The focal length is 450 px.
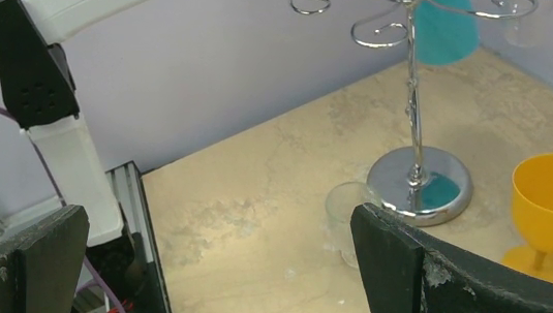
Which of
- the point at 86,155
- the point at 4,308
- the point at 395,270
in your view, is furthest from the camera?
the point at 86,155

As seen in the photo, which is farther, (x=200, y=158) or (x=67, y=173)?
(x=200, y=158)

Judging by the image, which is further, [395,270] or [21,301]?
[395,270]

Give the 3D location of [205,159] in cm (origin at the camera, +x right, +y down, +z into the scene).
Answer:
(-14.0, 0.6, 86.0)

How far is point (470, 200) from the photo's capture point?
0.673 meters

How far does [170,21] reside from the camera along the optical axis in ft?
2.455

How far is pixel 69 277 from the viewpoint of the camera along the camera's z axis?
0.411 ft

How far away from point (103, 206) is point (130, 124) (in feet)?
1.109

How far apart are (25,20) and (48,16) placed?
0.020 meters

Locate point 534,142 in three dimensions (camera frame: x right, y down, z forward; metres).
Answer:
(0.386, -0.021, 0.724)

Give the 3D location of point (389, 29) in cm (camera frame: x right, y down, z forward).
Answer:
(21.9, -25.1, 92.4)

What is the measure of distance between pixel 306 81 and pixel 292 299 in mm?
465

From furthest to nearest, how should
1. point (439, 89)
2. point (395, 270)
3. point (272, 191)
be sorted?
1. point (439, 89)
2. point (272, 191)
3. point (395, 270)

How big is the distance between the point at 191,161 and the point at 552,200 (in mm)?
579

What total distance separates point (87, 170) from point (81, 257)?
394 millimetres

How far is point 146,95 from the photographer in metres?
0.815

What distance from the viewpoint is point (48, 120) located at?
430mm

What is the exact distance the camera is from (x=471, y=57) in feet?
2.953

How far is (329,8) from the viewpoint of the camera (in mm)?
846

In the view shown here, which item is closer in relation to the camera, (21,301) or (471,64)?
(21,301)

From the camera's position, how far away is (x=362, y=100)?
881mm

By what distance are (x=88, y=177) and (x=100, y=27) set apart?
323 mm

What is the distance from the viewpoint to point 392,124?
81.8cm
